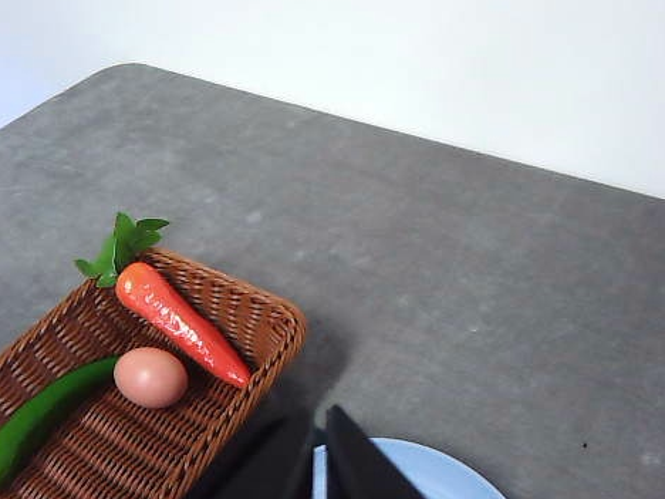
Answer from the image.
Question: Work out which of the point at (519, 494) and the point at (439, 351) is closer to the camera.
Answer: The point at (519, 494)

Question: What's the range from the camera to the point at (68, 400)? I need it in centimetres.
Answer: 46.9 centimeters

Question: Please determine how far apart the point at (68, 400) and the point at (533, 440) are. I need it in centimetres.
Answer: 33.8 centimeters

Question: Find the distance between the point at (533, 440) and the camera. I need it in centimetres.
Answer: 45.0 centimeters

